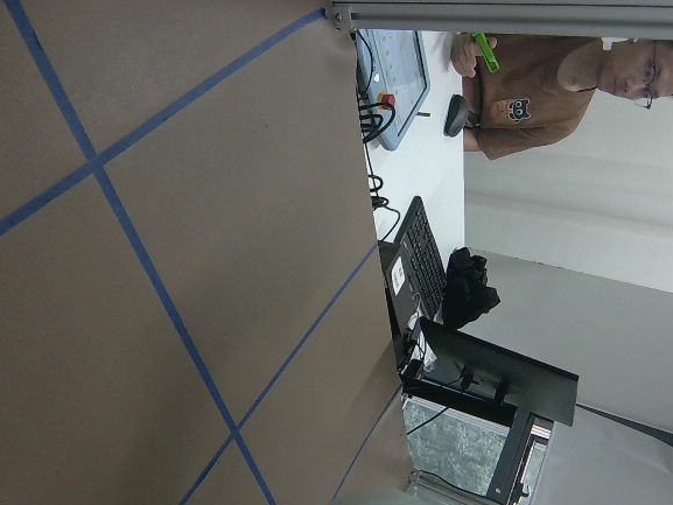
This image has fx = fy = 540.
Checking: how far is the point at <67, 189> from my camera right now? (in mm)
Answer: approximately 419mm
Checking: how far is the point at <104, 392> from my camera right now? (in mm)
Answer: approximately 492mm
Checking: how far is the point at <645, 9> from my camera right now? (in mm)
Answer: approximately 502mm
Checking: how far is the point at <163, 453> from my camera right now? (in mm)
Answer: approximately 579mm
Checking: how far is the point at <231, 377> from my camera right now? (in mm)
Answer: approximately 651mm
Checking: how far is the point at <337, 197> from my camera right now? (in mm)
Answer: approximately 773mm
